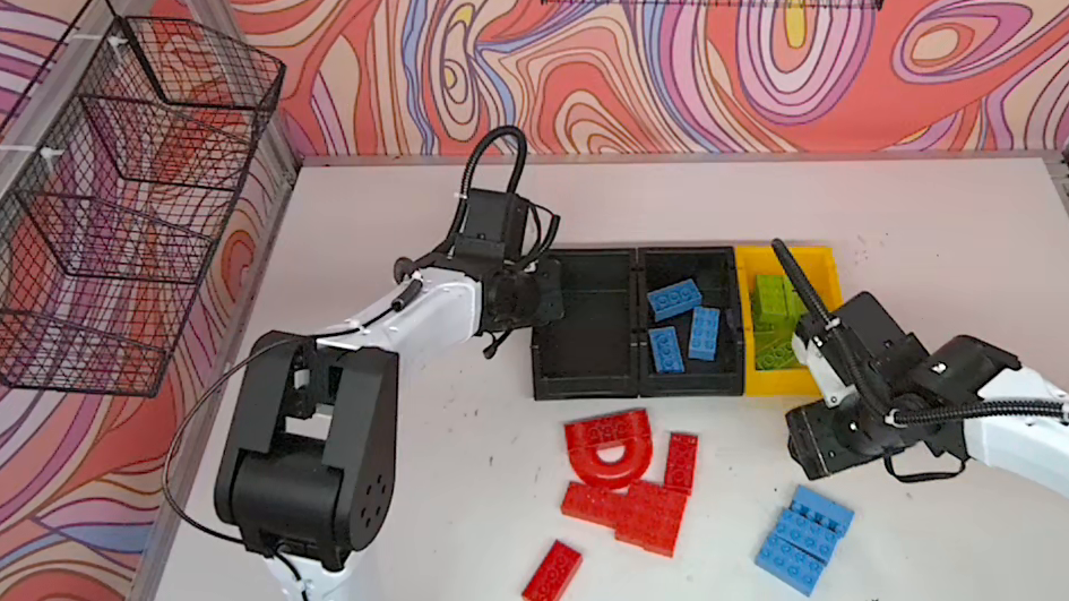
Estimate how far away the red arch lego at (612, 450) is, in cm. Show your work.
Actual size ≈ 9.2 cm
Endpoints: (572, 458), (652, 442)
Size in pixels = √((652 - 572)² + (458 - 442)²) = 82 px
Focal length ≈ 830 px
Depth = focal length · actual size / size in pixels = 830 · 9.2 / 82 = 93.1 cm
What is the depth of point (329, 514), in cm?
50.3
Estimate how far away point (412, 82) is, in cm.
117.6
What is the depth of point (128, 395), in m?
0.700
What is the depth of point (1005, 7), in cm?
110.2
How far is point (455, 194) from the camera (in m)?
0.809
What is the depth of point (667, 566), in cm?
86.0
